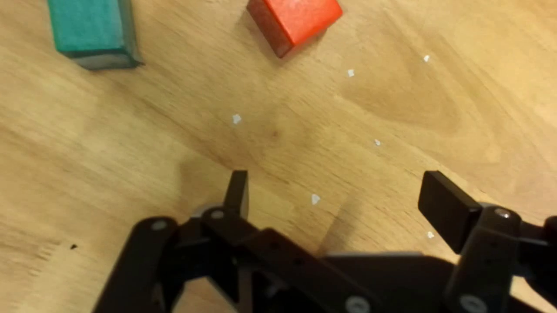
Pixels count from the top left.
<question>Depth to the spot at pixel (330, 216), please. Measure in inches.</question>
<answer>Looks like 8.3 inches.</answer>
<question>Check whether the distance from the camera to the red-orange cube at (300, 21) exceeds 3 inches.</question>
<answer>Yep.</answer>
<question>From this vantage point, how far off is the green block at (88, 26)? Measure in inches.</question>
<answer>Looks like 5.8 inches.</answer>
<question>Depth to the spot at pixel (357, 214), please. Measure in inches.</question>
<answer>Its depth is about 8.5 inches.</answer>
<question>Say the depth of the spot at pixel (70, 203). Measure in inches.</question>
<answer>About 6.8 inches from the camera.</answer>
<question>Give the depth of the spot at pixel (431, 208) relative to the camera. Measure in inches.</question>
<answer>Roughly 6.0 inches.</answer>
